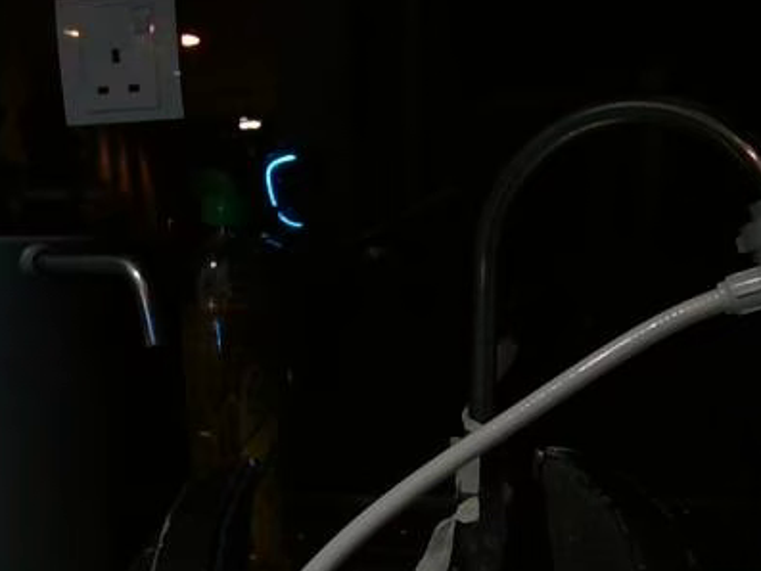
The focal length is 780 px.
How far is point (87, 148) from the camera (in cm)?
53.2
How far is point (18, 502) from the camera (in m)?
0.429
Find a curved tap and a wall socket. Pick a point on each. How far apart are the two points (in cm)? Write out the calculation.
Curved tap: pixel (487, 299), depth ~ 46.0 cm
Wall socket: pixel (119, 54), depth ~ 51.8 cm
Gap across the image ~ 28.7 cm
Depth gap = 51.8 - 46.0 = 5.8 cm
Distance = sqrt(gap across the image**2 + depth gap**2) = sqrt(28.7**2 + 5.8**2) = 29.3 cm
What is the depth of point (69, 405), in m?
0.435
